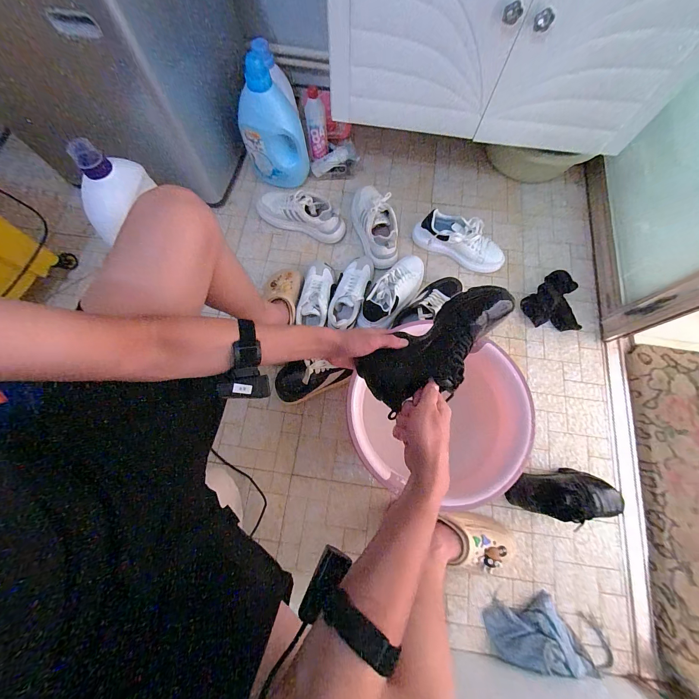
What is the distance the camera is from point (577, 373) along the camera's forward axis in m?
0.87

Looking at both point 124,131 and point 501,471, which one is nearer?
point 501,471

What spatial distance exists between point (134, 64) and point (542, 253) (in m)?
1.21

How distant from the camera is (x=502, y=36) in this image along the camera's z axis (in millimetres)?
621

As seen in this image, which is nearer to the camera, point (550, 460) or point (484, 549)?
point (484, 549)

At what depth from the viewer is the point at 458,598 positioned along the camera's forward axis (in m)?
0.72

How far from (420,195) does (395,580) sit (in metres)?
1.09

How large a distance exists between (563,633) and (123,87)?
167.4 centimetres

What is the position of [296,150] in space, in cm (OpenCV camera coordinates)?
(-16.2, -60.4, 93.3)

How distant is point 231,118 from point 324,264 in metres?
0.48

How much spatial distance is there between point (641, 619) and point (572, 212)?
3.765ft

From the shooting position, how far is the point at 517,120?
2.568 ft

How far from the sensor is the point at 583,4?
565 millimetres

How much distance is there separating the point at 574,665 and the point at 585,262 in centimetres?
106.3

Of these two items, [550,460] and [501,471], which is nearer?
[501,471]

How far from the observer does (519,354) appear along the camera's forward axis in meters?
0.89

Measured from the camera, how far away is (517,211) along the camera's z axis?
102.2cm

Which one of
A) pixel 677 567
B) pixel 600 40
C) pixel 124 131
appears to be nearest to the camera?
pixel 600 40

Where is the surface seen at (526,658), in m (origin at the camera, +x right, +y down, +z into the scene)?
(0.384, 0.671, 0.665)

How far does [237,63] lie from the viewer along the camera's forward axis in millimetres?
743

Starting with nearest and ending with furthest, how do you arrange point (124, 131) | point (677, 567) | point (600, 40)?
1. point (600, 40)
2. point (677, 567)
3. point (124, 131)

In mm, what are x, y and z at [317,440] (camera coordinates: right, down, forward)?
(-84, 239, 806)

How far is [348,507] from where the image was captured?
754mm
